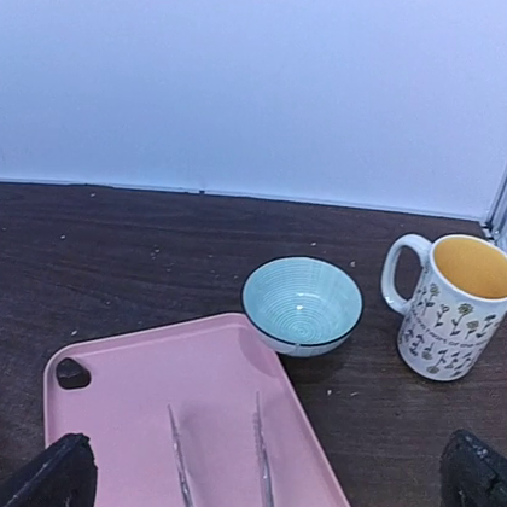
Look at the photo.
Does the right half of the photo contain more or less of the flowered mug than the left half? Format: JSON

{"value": "more"}

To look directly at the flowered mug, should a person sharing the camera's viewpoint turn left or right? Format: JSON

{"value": "right"}

